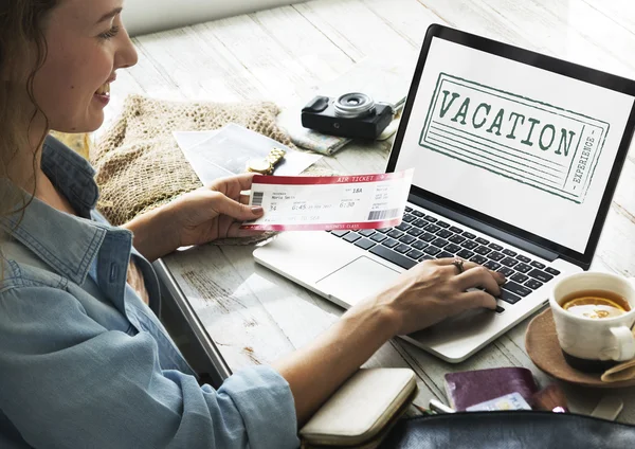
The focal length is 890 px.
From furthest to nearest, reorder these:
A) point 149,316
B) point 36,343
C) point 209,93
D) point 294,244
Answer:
point 209,93 → point 294,244 → point 149,316 → point 36,343

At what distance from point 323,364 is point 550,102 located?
50 centimetres

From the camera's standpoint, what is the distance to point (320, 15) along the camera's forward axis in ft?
6.94

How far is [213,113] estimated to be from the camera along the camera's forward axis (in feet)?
5.39

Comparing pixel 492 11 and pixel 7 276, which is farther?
pixel 492 11

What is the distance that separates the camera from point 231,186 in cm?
139

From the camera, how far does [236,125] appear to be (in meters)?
1.59

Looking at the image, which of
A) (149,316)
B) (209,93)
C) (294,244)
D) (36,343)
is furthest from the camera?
(209,93)

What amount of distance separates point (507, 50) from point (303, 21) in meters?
0.91

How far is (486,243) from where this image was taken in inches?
49.6

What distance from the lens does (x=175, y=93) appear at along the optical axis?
1.80m

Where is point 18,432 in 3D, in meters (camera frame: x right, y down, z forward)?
(-0.31, 0.22, 0.92)

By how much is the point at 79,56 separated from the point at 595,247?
0.70m

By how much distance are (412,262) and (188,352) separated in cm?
47

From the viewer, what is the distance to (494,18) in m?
2.02

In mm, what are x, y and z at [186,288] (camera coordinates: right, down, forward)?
(-185, 91, 1255)

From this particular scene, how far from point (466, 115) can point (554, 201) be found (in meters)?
0.20

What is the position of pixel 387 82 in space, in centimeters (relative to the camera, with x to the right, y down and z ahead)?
(13, -27, 168)

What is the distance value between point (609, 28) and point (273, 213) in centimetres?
100

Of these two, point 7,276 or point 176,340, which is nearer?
point 7,276

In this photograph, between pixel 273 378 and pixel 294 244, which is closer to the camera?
pixel 273 378

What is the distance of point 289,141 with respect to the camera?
1.57m

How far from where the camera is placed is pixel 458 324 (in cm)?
111
